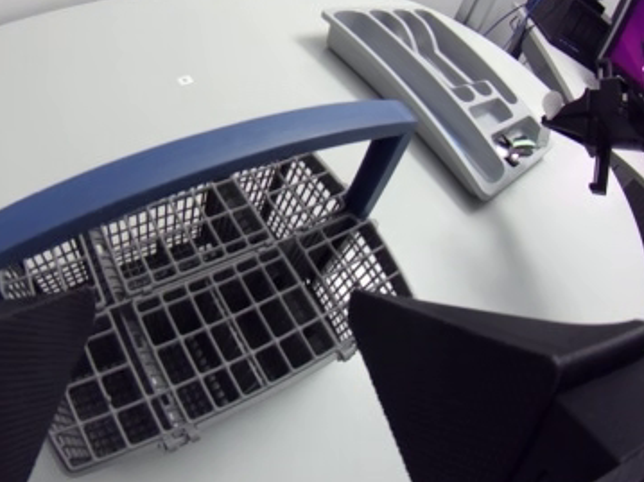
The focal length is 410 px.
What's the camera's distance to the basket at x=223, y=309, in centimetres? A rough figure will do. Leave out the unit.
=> 21
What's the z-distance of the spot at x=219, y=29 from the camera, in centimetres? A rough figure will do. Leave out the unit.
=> 54
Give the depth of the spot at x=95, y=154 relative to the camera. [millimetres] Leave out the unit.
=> 358
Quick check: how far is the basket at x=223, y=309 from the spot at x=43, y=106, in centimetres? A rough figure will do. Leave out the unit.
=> 36
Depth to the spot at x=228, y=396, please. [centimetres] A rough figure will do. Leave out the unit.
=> 19
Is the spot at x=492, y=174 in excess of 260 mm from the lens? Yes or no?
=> Yes.
